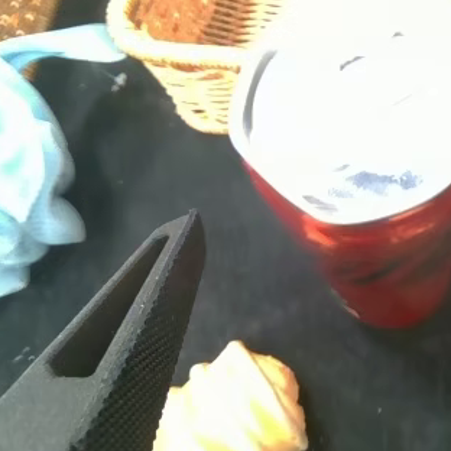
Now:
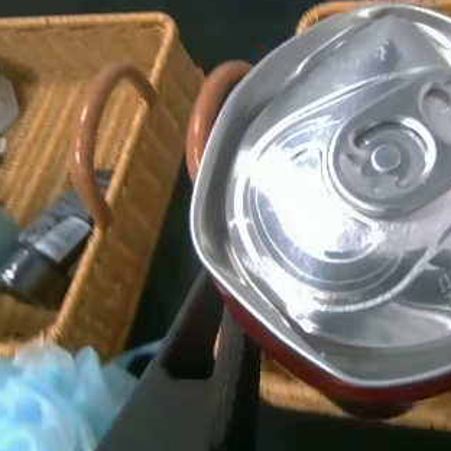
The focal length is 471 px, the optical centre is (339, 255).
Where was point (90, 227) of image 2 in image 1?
out of view
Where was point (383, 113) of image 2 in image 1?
out of view
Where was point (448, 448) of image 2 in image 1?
hidden
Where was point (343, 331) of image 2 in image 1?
moved
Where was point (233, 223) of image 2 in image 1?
moved
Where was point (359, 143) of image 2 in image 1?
out of view
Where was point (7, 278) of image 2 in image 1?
out of view
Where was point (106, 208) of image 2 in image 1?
out of view
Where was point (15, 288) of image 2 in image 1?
out of view
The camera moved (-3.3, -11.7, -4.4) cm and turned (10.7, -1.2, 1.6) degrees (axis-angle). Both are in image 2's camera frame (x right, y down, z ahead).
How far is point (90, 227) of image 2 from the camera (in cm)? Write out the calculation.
Same point in image 1: out of view, so can't triangulate
Estimated depth: about 36.0 cm
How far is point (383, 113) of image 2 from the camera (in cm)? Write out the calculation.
Same point in image 1: out of view, so can't triangulate
Estimated depth: about 9.1 cm
